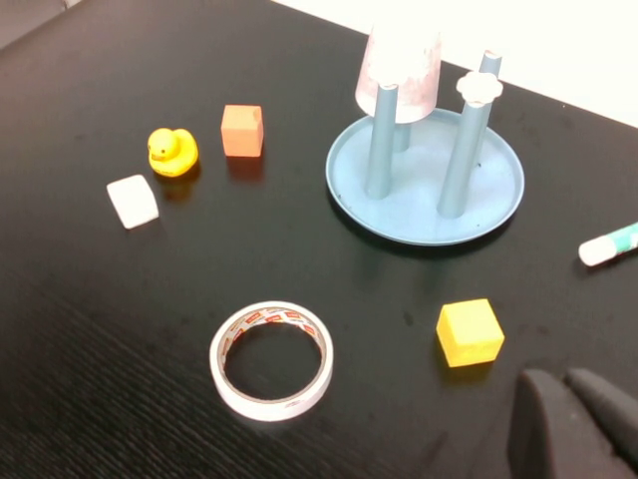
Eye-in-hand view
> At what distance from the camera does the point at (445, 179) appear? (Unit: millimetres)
530
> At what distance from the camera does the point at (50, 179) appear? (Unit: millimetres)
606
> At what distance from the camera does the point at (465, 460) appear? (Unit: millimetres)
411
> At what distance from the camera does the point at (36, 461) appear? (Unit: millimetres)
414
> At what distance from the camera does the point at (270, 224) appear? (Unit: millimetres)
560
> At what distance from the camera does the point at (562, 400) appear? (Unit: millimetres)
99
